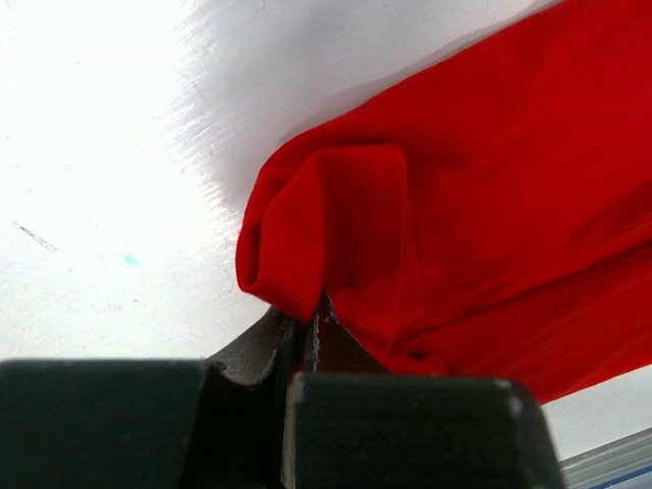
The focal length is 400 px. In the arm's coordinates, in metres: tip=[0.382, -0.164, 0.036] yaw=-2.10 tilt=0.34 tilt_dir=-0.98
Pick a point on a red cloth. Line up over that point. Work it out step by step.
Red cloth: at (467, 213)
Where the gripper would land: (302, 259)
Offset right in the image ≈ 0.067 m
Offset up in the image ≈ 0.021 m
Image right, in the arm's axes = (cos(yaw), sin(yaw)) = (cos(-2.10), sin(-2.10)) = (-0.505, -0.863)
Image up, in the arm's axes = (-sin(yaw), cos(yaw)) = (0.863, -0.505)
Move = offset right × image right + offset up × image up = 0.067 × (-0.505, -0.863) + 0.021 × (0.863, -0.505) = (-0.016, -0.068) m
New position = tip + move = (0.382, -0.164) + (-0.016, -0.068) = (0.366, -0.232) m
Length of the move = √((-0.016)² + (-0.068)²) = 0.070 m
Lined up to begin with (within 0.02 m)? 0.070 ≥ 0.02, so no
